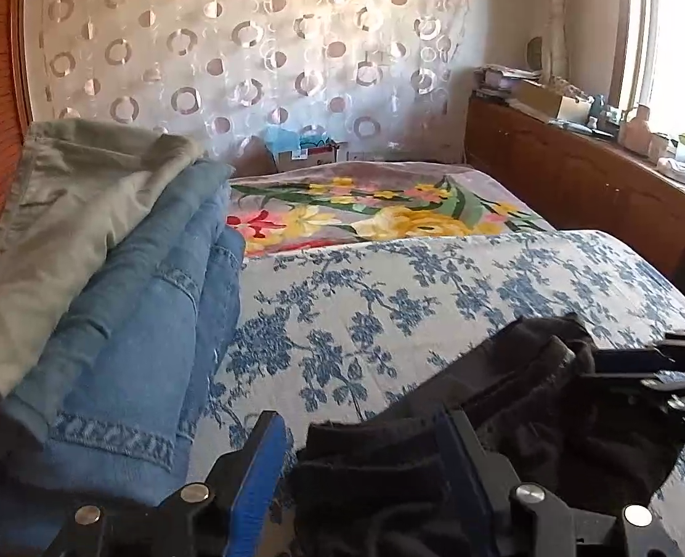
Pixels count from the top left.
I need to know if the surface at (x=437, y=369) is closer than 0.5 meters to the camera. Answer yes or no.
yes
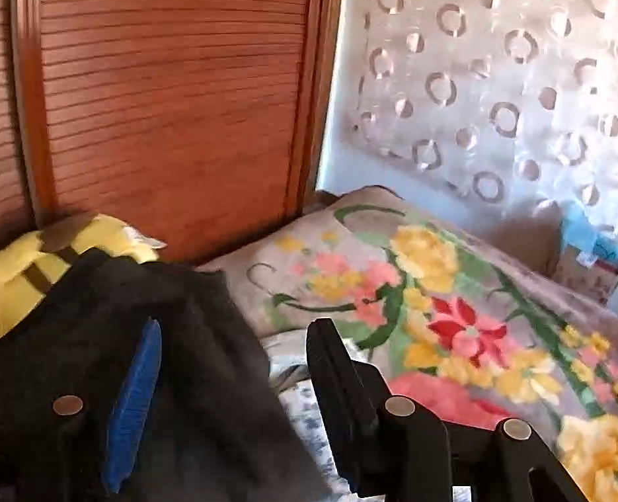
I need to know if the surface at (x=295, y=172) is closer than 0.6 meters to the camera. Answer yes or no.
no
